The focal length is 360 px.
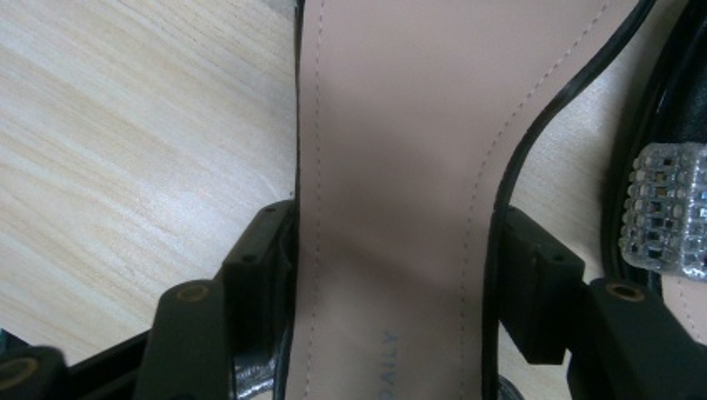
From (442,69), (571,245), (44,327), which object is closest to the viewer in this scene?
(442,69)

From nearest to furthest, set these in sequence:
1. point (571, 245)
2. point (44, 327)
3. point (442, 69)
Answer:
point (442, 69) → point (571, 245) → point (44, 327)

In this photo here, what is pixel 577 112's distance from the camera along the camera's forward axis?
0.322ft

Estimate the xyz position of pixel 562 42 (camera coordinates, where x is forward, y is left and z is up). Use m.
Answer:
(0.074, -0.043, 0.032)

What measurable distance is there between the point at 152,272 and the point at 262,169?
60 millimetres

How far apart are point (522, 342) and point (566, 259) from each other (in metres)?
0.02

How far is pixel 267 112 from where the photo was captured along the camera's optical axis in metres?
0.11

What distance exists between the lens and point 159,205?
12.4 centimetres

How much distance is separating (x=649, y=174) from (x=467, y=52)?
0.06m

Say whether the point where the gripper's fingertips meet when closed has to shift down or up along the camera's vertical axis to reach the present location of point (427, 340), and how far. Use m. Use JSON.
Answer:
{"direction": "down", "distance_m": 0.026}

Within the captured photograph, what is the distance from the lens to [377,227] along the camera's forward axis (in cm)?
8.5

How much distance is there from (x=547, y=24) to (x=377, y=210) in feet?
0.17

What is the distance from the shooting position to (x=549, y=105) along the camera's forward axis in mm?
77

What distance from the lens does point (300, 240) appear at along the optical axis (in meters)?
0.09

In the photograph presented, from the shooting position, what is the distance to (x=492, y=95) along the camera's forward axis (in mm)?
78

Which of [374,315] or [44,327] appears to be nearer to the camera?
[374,315]

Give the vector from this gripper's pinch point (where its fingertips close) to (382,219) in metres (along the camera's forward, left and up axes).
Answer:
(-0.028, 0.002, 0.002)

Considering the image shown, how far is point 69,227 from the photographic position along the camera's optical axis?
132 millimetres

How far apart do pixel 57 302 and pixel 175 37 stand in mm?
115

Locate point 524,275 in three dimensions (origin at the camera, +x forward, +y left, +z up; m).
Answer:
(0.074, -0.035, -0.016)

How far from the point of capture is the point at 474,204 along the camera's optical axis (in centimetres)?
8.4

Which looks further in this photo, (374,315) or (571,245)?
(571,245)

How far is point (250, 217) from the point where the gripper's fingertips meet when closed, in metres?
0.04

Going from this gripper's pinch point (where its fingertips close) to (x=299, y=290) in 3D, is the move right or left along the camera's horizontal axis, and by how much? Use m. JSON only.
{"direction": "left", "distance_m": 0.022}

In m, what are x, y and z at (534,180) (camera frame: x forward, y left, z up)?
(0.105, -0.053, 0.006)

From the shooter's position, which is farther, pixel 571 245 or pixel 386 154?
pixel 571 245

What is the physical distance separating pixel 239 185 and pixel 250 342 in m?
0.06
